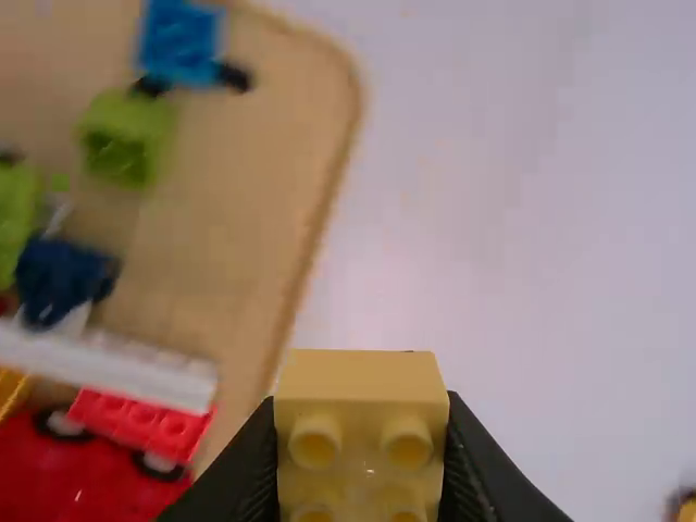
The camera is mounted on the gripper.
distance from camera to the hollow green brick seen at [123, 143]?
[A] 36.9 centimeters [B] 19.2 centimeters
B
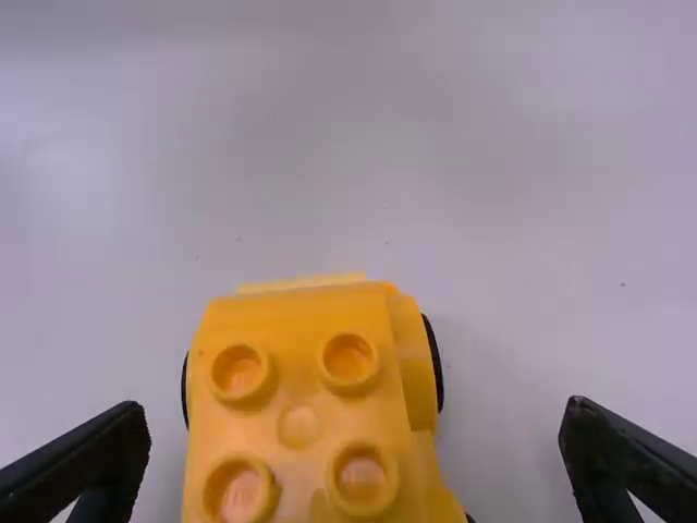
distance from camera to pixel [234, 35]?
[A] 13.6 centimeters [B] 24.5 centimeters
B
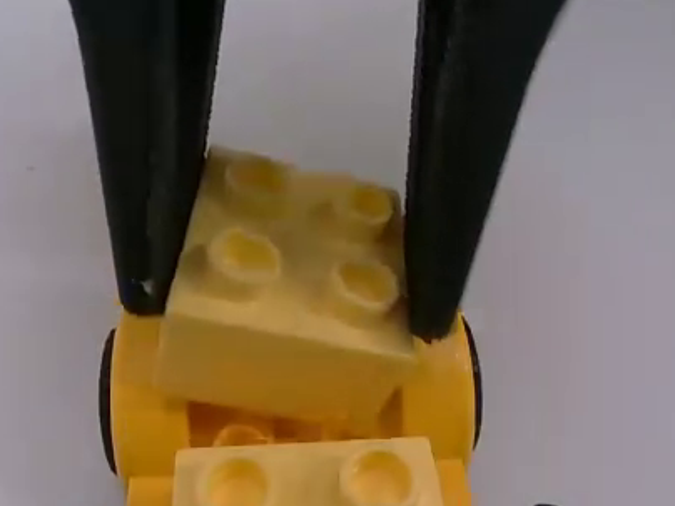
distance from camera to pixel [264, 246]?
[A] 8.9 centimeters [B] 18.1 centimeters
A
